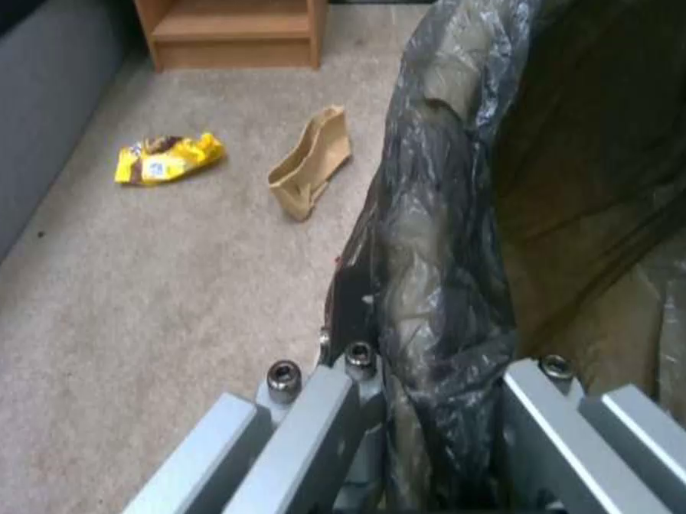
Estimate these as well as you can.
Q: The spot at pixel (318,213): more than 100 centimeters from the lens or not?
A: No
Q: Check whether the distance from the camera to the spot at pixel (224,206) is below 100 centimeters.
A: Yes
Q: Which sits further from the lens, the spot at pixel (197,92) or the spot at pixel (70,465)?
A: The spot at pixel (197,92) is deeper.
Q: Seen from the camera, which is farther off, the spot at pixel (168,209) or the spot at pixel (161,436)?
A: The spot at pixel (168,209) is the more distant one.
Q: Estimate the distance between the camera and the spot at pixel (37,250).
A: 58.6 centimeters.
